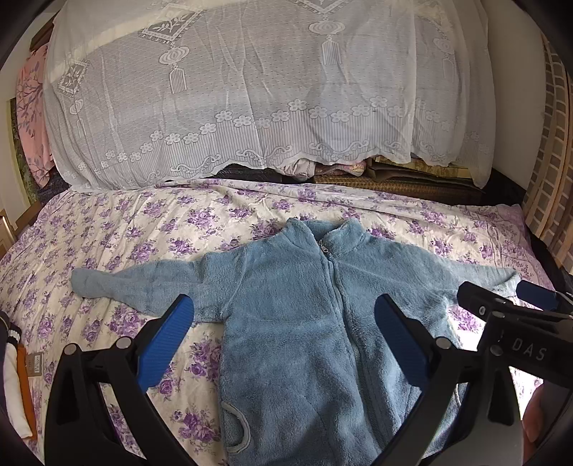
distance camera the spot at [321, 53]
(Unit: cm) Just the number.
45.8
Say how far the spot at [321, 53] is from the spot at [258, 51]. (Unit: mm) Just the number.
180
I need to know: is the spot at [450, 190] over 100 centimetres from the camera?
Nope
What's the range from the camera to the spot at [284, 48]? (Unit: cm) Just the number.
45.9
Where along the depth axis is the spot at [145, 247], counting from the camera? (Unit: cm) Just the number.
41.1
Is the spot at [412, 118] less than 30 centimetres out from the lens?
Nope
